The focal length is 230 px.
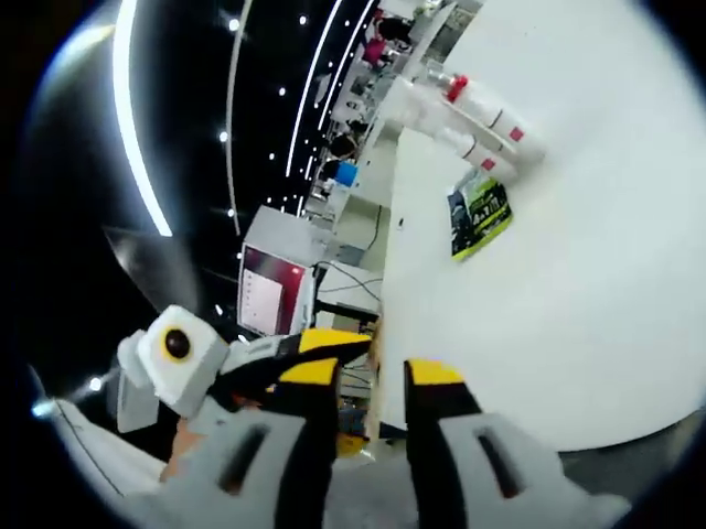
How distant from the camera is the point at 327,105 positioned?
15.934 feet

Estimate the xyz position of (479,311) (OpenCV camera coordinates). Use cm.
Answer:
(13.1, 6.3, 24.8)

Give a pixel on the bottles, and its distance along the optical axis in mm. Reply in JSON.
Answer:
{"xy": [474, 106], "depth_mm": 179}

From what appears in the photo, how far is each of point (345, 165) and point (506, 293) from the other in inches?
128.27

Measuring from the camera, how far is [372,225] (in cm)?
410.7

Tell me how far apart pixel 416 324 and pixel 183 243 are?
3696 millimetres

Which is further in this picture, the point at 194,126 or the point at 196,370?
the point at 194,126

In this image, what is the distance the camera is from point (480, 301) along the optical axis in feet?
0.83

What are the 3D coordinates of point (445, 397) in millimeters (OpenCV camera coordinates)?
(29, 52, 72)

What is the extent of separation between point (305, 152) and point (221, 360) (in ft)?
19.21

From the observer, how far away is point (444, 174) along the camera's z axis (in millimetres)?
452

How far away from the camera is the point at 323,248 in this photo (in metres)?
4.76

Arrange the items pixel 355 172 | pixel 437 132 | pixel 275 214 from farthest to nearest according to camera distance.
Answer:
pixel 275 214 > pixel 355 172 > pixel 437 132

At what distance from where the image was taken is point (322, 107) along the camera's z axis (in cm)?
487.0

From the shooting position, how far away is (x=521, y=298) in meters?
0.19

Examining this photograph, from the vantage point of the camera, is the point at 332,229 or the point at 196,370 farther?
the point at 332,229

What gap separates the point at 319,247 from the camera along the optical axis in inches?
187.19

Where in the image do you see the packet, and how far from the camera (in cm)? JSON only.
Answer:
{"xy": [479, 209], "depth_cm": 29.8}

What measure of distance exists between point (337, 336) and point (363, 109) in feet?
19.72
